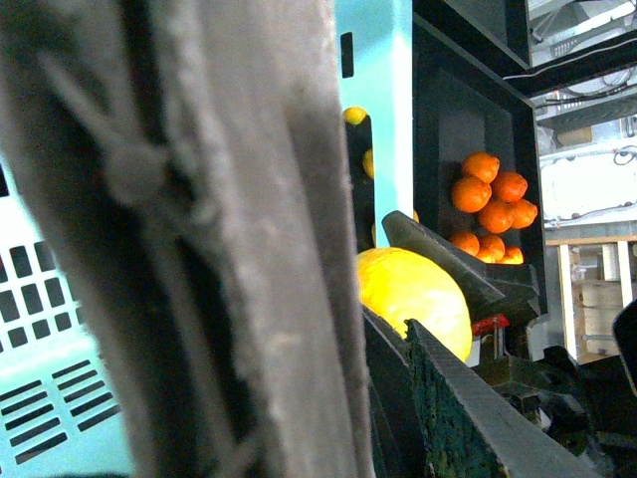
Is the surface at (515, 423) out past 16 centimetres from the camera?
Nope
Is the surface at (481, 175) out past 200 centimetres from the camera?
Nope
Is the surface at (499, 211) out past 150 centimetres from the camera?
Nope
